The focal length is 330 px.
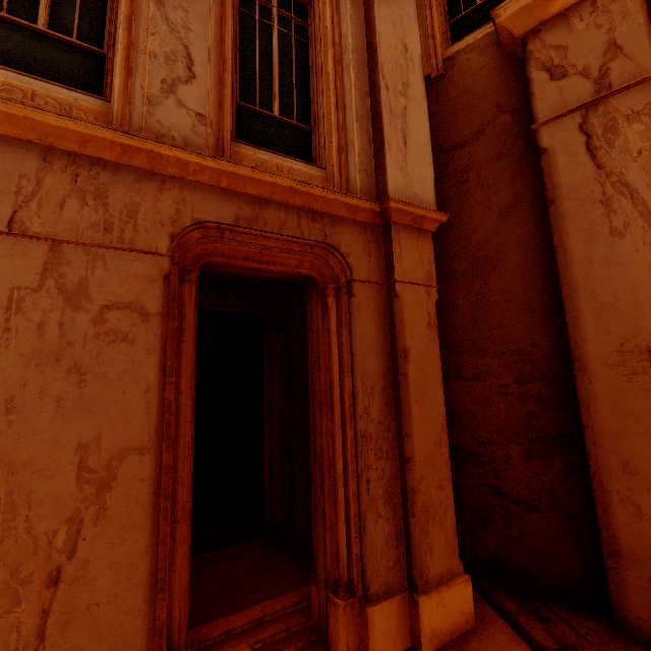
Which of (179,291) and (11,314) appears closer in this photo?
(11,314)

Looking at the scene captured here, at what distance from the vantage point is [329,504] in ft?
11.1

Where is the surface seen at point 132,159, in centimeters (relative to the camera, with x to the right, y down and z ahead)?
(-159, -138, 269)

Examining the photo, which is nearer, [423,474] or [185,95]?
[185,95]

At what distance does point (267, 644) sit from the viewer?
10.7ft

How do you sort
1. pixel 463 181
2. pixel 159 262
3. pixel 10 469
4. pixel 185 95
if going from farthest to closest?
pixel 463 181 > pixel 185 95 > pixel 159 262 > pixel 10 469

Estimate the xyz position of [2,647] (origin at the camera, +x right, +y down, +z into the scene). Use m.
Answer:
(-1.94, 1.93, 1.95)

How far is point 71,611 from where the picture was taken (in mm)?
2119

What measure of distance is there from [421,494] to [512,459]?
1683 millimetres

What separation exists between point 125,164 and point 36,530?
2.72 meters

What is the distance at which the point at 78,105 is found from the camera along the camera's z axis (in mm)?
2826

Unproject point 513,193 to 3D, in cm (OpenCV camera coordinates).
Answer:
(267, -187, 463)

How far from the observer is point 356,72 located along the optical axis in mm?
4184

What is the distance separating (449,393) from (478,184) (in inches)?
125

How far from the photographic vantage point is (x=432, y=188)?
421 cm

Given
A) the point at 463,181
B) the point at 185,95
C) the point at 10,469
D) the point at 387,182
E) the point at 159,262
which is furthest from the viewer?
the point at 463,181

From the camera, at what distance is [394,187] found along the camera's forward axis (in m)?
3.87

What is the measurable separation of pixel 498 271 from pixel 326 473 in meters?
3.60

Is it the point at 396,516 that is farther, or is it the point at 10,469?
the point at 396,516

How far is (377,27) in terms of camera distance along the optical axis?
4199mm

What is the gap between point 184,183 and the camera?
2.91 m

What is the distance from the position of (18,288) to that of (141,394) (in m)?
1.09

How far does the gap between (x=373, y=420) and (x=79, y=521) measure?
8.34 ft
